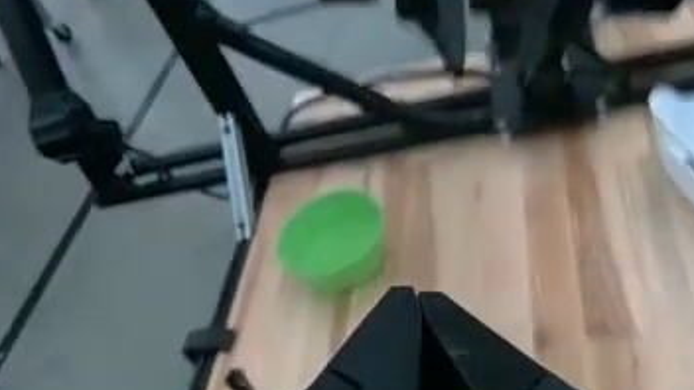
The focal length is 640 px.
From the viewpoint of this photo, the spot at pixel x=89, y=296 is 86 in away.
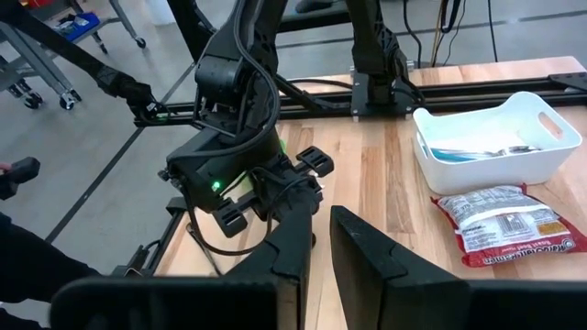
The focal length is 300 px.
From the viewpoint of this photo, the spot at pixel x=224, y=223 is 15 in away.
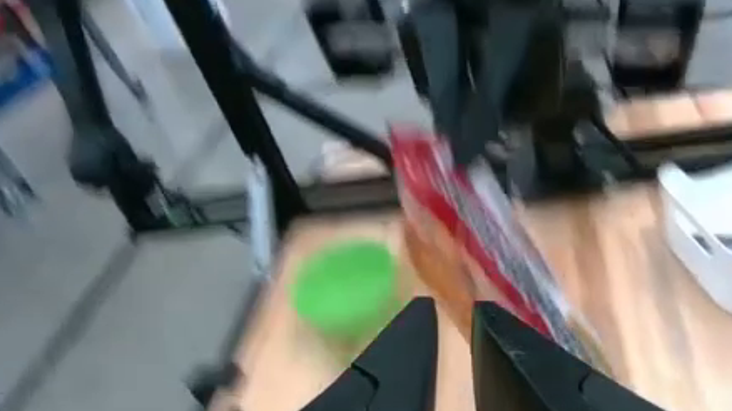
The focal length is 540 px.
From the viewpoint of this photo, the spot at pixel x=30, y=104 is 182 in away.
